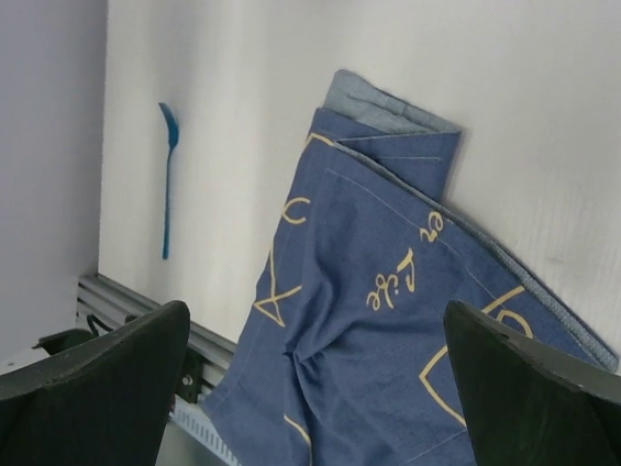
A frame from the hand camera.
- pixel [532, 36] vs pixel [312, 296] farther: pixel [312, 296]
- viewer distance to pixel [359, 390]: 36.6 centimetres
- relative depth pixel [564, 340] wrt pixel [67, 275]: -54.4 centimetres
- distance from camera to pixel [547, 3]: 28.5 centimetres
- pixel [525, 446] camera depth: 8.9 centimetres
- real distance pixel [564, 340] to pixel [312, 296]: 20.2 centimetres
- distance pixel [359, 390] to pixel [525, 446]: 29.2 centimetres
